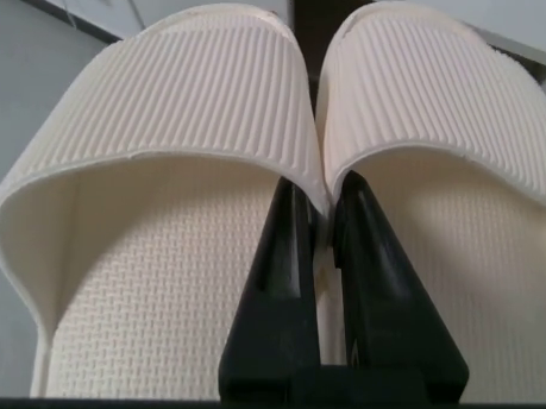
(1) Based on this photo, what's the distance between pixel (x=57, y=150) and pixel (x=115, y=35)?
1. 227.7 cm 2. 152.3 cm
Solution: 2. 152.3 cm
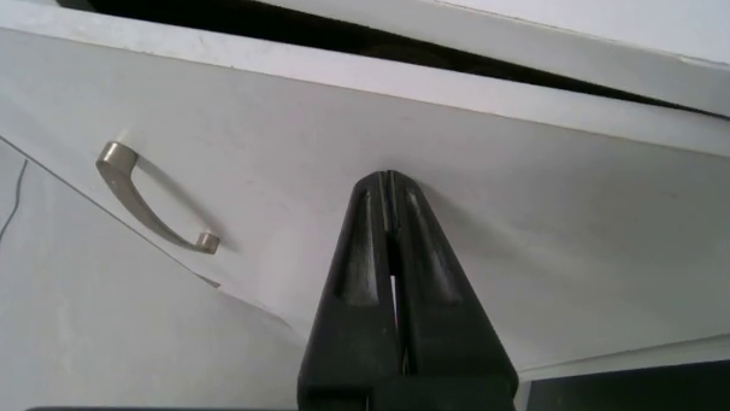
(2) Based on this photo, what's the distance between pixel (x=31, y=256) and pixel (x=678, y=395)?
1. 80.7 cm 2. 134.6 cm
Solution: 2. 134.6 cm
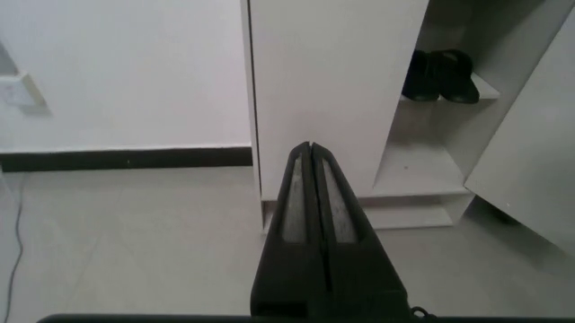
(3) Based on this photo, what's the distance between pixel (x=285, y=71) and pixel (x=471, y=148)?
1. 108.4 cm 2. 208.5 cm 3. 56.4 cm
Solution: 3. 56.4 cm
